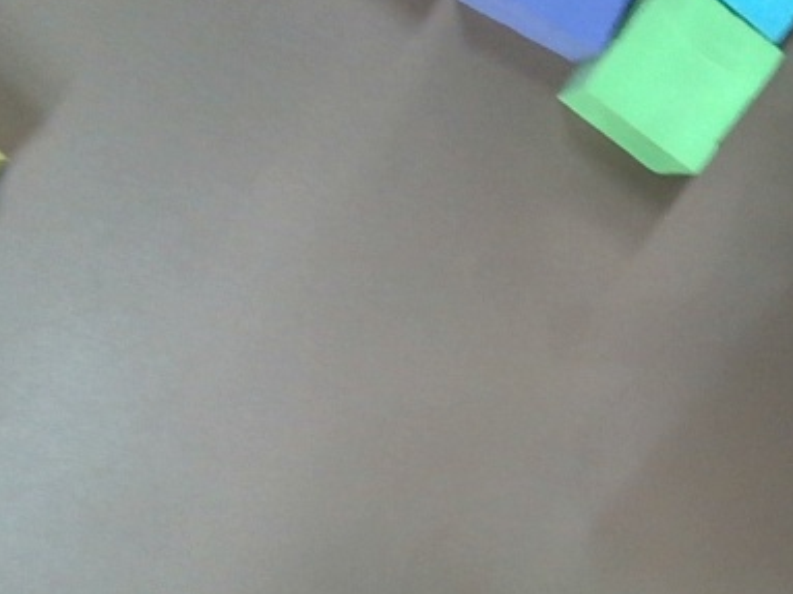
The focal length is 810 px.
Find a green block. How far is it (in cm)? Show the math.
Position in the image: (684, 67)
Endpoints: (619, 33), (734, 121)
Size in the image = sqrt((734 - 619)^2 + (121 - 33)^2) = 145 px
Physical size ≈ 6.0 cm
Distance from the camera = focal length * physical size / size in the image = 810 * 6.0 / 145 = 33.5 cm
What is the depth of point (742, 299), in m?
0.412
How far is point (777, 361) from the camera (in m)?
0.421
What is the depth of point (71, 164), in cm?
37.5
